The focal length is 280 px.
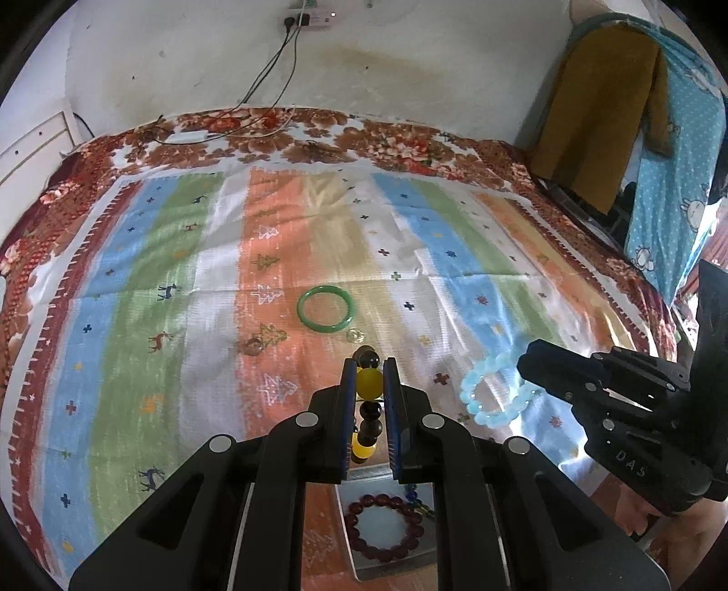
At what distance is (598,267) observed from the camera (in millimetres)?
689

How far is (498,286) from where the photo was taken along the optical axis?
48.6 centimetres

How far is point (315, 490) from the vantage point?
0.208 metres

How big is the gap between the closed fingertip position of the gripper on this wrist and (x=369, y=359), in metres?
0.009

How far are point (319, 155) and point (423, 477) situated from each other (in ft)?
2.641

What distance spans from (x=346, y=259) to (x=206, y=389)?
27.8 cm

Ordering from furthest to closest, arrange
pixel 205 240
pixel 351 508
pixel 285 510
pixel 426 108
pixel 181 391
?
pixel 426 108 > pixel 205 240 > pixel 181 391 > pixel 351 508 > pixel 285 510

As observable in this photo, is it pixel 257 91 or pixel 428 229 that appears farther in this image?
pixel 257 91

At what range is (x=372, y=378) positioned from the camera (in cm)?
11.6

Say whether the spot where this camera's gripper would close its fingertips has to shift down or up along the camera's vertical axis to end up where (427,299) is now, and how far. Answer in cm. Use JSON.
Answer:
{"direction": "up", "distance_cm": 3.6}

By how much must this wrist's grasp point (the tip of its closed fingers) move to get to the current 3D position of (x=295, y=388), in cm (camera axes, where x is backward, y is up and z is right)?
(-14.6, -5.8, -7.6)

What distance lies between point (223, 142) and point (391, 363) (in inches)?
34.11

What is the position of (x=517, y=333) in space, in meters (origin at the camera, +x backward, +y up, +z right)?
(-0.416, -0.054, 0.246)

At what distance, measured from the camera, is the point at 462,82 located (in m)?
0.864

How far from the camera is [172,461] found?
17.9 cm

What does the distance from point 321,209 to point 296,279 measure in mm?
203

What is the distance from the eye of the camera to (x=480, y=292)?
1.503 feet

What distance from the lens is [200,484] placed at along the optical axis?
0.051m

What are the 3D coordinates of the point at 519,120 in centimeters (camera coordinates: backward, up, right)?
(-103.5, 90.3, 75.5)

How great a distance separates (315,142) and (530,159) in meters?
0.950

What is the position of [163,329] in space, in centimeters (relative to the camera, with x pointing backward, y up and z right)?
(-27.3, -3.5, -25.1)

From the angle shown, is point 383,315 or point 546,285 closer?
point 383,315

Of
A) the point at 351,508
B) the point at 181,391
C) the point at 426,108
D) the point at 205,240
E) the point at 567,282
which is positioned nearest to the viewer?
the point at 351,508

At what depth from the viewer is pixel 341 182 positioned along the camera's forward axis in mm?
622

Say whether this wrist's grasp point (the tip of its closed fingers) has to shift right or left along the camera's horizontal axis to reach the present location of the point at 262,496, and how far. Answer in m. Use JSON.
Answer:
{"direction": "left", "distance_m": 0.023}

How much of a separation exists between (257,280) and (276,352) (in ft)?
0.392

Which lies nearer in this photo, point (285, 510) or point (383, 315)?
point (285, 510)
